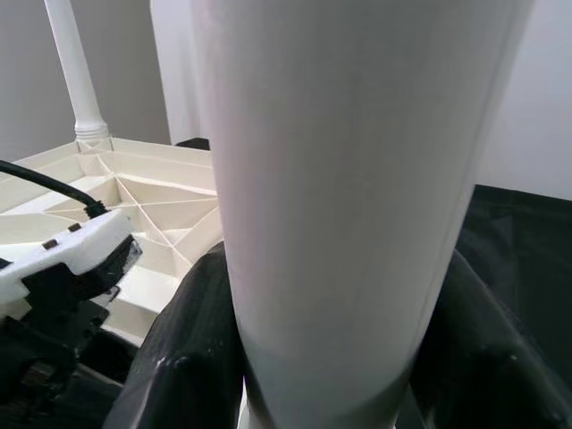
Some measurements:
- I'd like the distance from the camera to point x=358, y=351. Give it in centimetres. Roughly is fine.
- 6 centimetres
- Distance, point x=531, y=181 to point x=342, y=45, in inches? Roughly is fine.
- 23 inches
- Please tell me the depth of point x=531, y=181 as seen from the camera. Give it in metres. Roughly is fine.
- 0.51 metres
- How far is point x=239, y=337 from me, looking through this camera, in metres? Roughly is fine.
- 0.06 metres
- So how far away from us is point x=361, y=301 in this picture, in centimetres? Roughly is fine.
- 5 centimetres
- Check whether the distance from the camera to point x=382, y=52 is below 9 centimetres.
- yes
